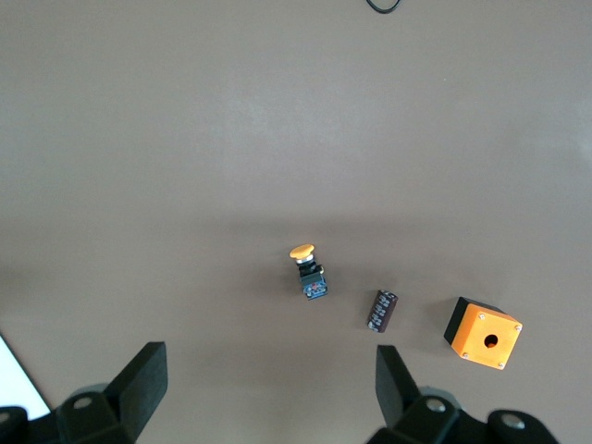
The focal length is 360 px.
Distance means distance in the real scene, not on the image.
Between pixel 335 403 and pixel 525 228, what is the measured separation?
42.7 cm

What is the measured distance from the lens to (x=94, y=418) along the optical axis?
101 mm

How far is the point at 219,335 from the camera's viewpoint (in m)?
0.591

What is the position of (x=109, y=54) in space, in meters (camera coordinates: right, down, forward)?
(-0.277, -0.249, 0.521)

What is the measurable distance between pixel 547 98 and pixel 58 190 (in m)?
0.760

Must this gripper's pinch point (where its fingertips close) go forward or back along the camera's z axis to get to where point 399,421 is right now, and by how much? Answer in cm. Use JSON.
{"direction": "back", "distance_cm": 5.8}

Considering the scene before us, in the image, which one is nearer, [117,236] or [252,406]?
[117,236]

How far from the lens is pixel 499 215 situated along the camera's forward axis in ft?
1.840

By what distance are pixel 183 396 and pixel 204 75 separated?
0.525m

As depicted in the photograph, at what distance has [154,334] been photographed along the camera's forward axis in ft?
1.938

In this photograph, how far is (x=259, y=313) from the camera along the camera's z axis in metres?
0.586

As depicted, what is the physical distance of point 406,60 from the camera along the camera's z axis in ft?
1.718

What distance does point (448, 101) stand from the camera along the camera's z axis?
0.533 m

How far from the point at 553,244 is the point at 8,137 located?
866 mm

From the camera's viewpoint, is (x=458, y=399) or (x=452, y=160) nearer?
(x=452, y=160)

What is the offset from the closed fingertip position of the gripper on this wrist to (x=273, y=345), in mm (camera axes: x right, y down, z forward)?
(-31, 143, 431)

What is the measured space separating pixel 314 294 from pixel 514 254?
32.9 centimetres

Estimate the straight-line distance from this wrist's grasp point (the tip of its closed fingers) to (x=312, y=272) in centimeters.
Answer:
38.4

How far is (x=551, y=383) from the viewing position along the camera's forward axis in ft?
1.994

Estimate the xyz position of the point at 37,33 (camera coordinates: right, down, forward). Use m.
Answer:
(-0.379, -0.276, 0.517)

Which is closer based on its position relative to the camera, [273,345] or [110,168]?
[110,168]

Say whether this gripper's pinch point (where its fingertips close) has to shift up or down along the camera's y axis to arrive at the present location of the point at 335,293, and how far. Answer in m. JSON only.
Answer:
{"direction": "down", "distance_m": 0.054}

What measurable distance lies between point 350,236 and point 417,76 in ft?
0.851

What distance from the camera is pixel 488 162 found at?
21.55 inches

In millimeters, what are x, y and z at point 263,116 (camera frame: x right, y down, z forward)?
(-53, -161, 535)
